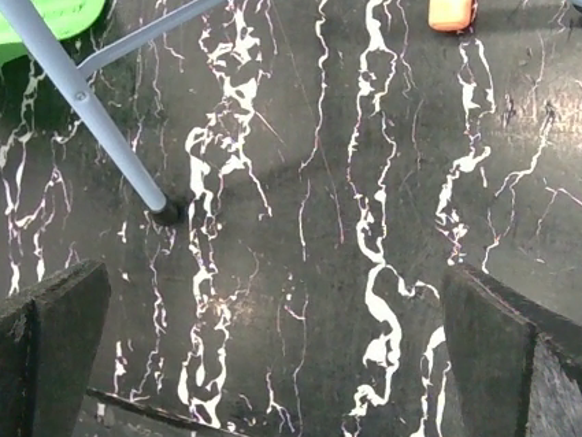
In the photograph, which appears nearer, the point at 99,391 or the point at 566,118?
the point at 566,118

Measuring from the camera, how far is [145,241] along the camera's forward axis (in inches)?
18.10

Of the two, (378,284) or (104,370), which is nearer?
(378,284)

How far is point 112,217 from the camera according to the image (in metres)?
0.476

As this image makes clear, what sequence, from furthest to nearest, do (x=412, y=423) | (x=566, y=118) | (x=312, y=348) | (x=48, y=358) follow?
(x=312, y=348)
(x=412, y=423)
(x=566, y=118)
(x=48, y=358)

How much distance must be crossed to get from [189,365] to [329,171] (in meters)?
0.179

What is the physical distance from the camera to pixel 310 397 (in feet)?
1.299

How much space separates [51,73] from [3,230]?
307 millimetres

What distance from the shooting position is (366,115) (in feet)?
1.226

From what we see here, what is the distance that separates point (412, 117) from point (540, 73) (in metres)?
0.076

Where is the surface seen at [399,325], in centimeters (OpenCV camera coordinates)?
(6.7, 6.5, 36.6)

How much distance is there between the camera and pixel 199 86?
43.4 cm

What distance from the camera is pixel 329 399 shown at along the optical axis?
0.390 meters

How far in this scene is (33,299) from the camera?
0.115 m

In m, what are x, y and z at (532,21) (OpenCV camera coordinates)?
(0.135, -0.111, 0.326)

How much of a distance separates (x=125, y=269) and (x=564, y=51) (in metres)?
0.345

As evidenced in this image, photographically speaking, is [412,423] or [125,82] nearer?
[412,423]

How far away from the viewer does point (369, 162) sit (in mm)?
373

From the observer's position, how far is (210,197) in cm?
43.1

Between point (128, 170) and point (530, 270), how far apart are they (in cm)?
24.5

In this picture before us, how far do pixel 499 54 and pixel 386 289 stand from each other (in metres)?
0.154

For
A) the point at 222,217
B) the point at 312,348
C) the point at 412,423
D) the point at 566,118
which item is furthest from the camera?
the point at 222,217

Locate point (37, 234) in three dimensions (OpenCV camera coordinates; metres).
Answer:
(-0.219, 0.014, 0.517)
